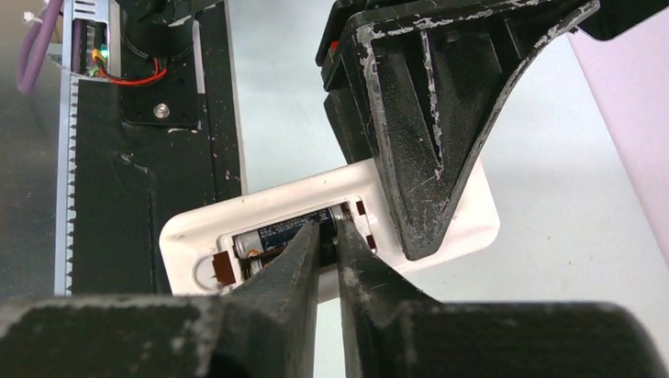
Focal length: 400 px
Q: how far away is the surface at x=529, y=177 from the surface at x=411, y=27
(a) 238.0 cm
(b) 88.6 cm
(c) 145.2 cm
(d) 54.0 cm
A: (d)
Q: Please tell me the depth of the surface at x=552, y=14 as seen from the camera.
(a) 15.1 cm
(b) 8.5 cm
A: (a)
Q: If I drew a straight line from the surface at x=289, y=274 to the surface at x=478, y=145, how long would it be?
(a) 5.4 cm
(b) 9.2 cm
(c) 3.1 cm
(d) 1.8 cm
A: (b)
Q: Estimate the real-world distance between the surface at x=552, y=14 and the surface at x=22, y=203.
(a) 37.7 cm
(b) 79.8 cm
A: (a)
